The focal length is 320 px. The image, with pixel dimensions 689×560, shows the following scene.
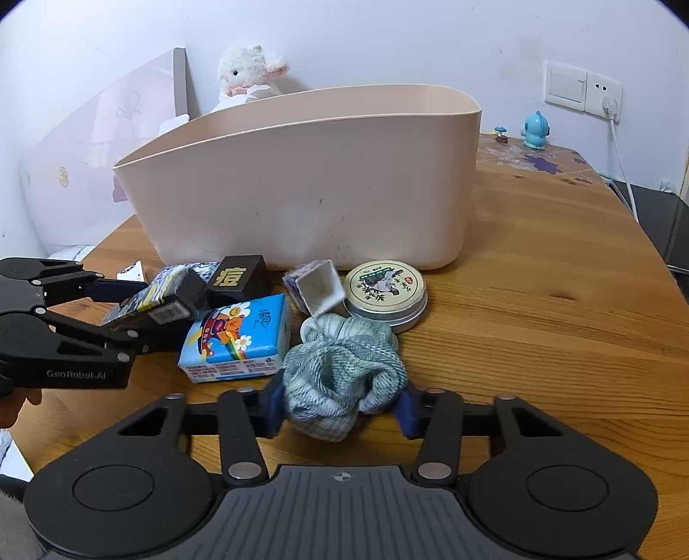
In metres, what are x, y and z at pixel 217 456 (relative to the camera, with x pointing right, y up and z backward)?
(-0.066, -0.084, -0.150)

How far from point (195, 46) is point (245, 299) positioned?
0.777 metres

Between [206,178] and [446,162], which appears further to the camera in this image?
[206,178]

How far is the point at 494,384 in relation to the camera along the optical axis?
16.2 cm

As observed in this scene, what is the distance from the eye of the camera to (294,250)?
22.9 cm

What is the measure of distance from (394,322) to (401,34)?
58.3 cm

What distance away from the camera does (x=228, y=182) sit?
0.192 meters

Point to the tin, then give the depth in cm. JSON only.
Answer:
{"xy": [385, 287], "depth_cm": 20.4}

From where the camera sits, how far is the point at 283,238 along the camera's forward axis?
8.74 inches

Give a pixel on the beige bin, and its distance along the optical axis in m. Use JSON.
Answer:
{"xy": [301, 172], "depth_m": 0.182}

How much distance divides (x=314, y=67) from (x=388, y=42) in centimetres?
16.4

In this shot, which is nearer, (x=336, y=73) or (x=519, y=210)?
(x=519, y=210)

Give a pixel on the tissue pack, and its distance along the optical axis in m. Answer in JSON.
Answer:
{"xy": [237, 340], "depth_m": 0.176}

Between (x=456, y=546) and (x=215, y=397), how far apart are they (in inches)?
6.77

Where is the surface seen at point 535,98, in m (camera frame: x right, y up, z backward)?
(0.369, 0.384, -0.437)

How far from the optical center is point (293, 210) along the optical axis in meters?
0.203

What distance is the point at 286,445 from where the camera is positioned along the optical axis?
0.153 metres

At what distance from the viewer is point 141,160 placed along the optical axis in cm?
18.6

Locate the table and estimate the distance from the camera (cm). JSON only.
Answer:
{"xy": [538, 302], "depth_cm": 20.1}

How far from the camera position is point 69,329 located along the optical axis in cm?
12.9

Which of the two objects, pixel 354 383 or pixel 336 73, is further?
pixel 336 73

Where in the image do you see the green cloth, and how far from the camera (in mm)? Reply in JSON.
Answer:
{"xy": [344, 374], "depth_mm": 123}
